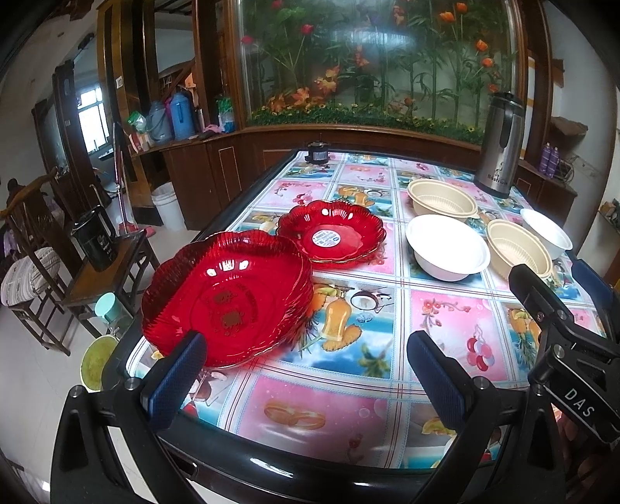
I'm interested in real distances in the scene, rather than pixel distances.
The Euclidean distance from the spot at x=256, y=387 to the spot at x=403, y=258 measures 0.26 m.
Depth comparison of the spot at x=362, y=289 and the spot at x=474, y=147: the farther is the spot at x=474, y=147.
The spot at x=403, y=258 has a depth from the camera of 0.33 m.
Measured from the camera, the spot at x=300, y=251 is 0.29 m away.
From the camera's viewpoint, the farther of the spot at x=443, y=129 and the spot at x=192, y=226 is the spot at x=192, y=226.
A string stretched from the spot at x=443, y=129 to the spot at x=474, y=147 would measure 0.22 m.
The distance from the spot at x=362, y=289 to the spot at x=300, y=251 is 0.09 m.
